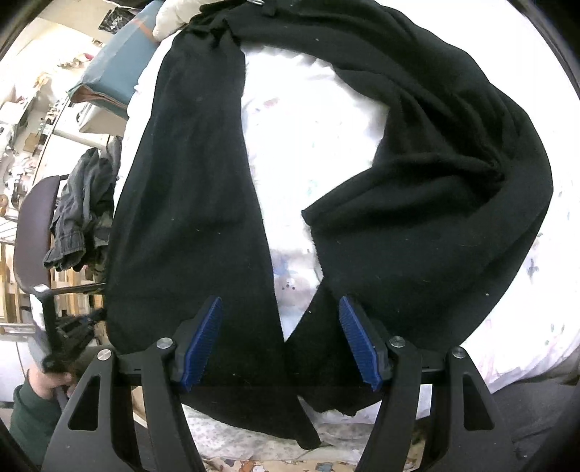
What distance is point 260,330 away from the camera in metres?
0.170

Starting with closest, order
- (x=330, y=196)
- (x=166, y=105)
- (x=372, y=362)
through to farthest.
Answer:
(x=372, y=362)
(x=330, y=196)
(x=166, y=105)

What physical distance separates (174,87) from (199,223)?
10.14 inches

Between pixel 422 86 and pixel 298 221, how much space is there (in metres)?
0.170

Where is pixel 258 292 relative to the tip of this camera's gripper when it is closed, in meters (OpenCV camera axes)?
(-0.020, 0.005, 0.051)

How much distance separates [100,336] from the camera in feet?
3.907

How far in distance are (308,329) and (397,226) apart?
9.7 centimetres

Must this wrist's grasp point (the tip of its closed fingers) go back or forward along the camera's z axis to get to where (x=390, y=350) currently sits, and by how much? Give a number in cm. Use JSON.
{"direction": "back", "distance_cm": 5.9}

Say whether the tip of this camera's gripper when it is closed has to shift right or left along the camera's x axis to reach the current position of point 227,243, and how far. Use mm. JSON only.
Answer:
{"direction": "left", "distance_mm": 50}

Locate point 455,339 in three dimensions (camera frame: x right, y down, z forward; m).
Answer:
(0.111, 0.062, 0.099)

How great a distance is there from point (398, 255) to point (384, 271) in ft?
0.049

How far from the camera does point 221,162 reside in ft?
0.706

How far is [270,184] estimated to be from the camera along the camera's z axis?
0.194 meters

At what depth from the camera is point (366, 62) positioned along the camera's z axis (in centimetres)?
15.6

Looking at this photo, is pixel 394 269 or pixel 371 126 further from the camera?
pixel 371 126

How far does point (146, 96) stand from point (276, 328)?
557 mm

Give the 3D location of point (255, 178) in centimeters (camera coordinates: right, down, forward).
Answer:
(-2.4, -5.9, 20.2)

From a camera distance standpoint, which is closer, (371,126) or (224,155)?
(371,126)

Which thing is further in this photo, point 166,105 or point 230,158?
point 166,105

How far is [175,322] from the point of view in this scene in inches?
7.87

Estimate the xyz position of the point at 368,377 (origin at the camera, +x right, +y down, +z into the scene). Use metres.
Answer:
(0.033, 0.051, 0.068)

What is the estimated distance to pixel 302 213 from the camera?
0.560ft

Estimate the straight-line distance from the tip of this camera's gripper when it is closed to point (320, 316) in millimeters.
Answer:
39

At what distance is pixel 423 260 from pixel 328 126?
135mm

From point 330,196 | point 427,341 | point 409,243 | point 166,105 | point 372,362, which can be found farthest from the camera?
point 166,105

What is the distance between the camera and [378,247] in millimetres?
141

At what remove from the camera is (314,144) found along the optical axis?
0.590 ft
